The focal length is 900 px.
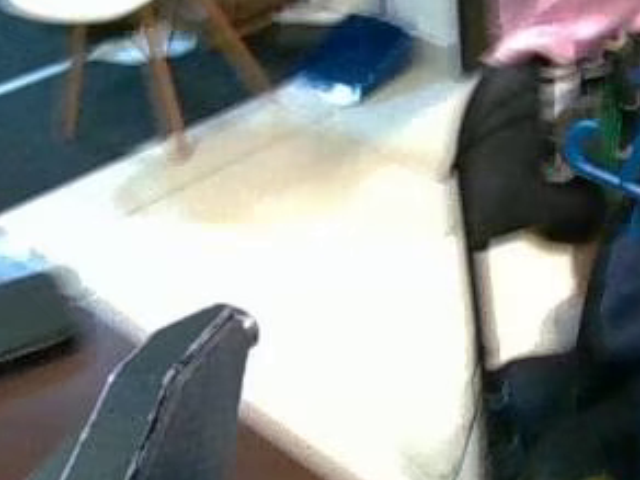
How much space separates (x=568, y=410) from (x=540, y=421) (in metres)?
0.03

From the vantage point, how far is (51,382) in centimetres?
51.6

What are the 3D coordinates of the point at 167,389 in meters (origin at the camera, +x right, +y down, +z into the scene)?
(-0.014, 0.014, 0.087)

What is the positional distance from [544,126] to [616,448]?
294 mm

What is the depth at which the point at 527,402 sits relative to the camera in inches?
33.08

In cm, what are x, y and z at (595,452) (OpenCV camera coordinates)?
(25.0, 19.5, 79.2)

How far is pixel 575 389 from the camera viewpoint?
802 mm

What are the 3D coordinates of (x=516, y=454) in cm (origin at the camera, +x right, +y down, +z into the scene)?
(18.5, 20.4, 83.3)

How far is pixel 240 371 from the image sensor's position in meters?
0.11

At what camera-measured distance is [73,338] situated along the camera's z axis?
543mm

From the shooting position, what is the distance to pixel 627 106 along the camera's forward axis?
692mm

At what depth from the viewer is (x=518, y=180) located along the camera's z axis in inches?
30.00

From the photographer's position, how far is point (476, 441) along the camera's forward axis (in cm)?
85.5

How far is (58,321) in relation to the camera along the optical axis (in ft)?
1.79
